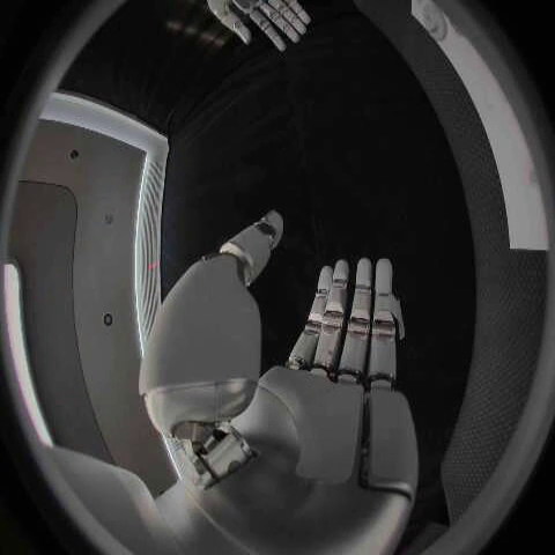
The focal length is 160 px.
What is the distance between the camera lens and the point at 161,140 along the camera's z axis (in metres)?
1.120
